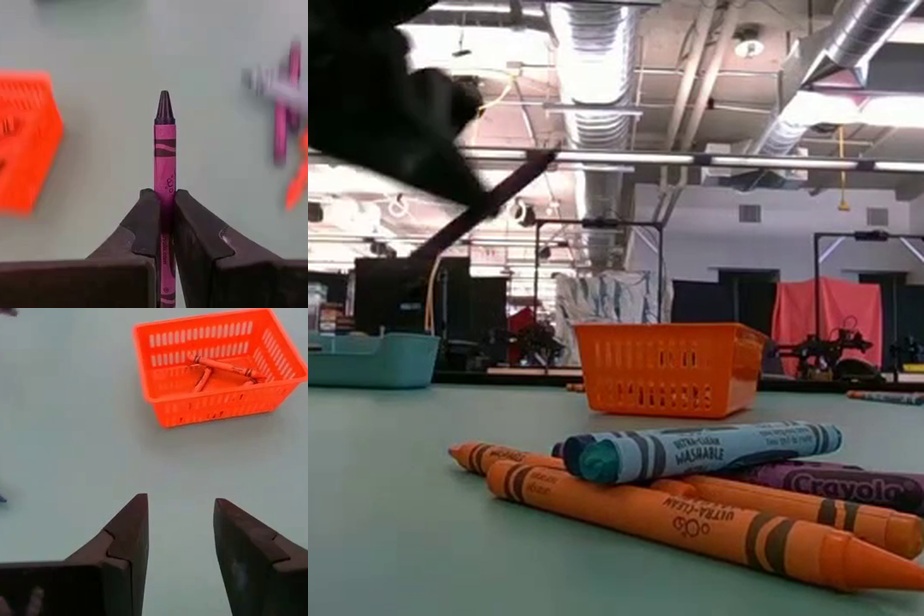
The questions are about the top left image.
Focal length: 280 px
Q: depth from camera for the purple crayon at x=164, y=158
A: 95 mm
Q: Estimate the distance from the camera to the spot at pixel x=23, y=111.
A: 257 mm
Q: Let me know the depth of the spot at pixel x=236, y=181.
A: 207 mm
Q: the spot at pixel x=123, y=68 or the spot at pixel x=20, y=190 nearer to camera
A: The spot at pixel x=20, y=190
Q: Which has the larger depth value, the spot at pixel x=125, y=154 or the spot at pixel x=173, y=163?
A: The spot at pixel x=125, y=154
